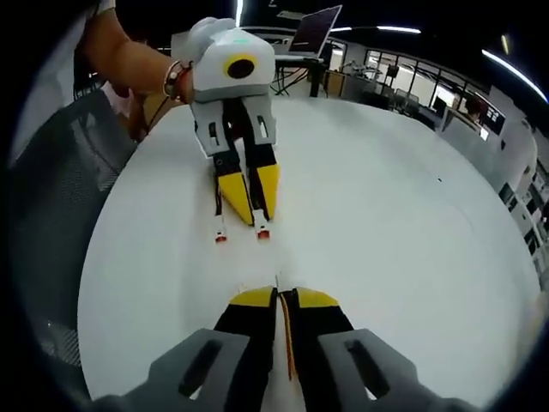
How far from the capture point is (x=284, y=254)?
146 millimetres

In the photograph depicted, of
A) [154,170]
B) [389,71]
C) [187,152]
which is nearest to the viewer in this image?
[154,170]

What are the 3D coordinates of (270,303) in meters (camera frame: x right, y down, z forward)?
(-0.005, 0.050, 0.087)

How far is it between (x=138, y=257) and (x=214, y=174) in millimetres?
134

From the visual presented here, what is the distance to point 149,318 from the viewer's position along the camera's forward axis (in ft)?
0.303

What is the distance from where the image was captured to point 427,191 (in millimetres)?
233

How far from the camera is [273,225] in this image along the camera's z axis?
166 mm

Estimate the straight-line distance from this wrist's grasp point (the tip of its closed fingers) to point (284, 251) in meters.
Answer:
0.029

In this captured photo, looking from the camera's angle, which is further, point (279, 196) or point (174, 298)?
point (279, 196)

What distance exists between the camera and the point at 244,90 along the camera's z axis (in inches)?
5.71

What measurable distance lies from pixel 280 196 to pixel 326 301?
0.127 m

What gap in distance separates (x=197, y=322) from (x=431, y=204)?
12.79 inches

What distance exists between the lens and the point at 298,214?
0.584ft

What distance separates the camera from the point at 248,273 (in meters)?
0.132

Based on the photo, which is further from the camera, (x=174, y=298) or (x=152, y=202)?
(x=152, y=202)

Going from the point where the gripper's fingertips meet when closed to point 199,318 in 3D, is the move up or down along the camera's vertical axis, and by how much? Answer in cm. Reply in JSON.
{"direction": "down", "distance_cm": 2.4}

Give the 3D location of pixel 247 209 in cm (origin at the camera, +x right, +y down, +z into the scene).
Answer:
(-2.9, 0.1, 15.7)

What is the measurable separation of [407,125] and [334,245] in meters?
0.702

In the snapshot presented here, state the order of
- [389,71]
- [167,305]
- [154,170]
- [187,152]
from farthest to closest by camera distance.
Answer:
1. [389,71]
2. [187,152]
3. [154,170]
4. [167,305]

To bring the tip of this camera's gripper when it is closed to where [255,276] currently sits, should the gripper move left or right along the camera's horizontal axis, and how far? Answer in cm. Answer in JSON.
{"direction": "left", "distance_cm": 3.1}

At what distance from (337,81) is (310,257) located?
4723mm

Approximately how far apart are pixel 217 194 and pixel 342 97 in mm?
4620

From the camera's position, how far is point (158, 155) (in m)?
0.243

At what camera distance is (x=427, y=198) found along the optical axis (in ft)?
0.719

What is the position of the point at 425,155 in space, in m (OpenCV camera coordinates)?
(0.383, -0.139, 0.350)

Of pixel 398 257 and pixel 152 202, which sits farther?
pixel 152 202

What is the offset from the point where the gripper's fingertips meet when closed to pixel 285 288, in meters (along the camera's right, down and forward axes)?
(-0.008, 0.005, -0.002)
